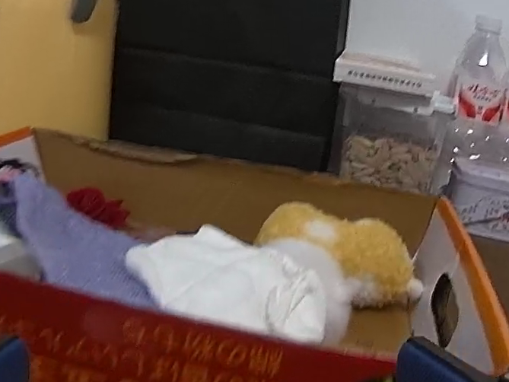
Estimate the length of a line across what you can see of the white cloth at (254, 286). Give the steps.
Real span ≈ 10.3 cm
Opposite edges: (128, 251), (326, 306)
Span in the image = √((326 - 128)² + (306 - 251)²) = 205 px
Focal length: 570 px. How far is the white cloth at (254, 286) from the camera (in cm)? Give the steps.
Distance = focal length × real span / span in the image = 570 × 10.3 / 205 = 28.6 cm
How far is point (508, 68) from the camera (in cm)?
58.9
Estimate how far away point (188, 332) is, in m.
0.196
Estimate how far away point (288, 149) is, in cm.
58.9
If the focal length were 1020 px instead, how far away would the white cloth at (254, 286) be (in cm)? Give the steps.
Distance = focal length × real span / span in the image = 1020 × 10.3 / 205 = 51.2 cm
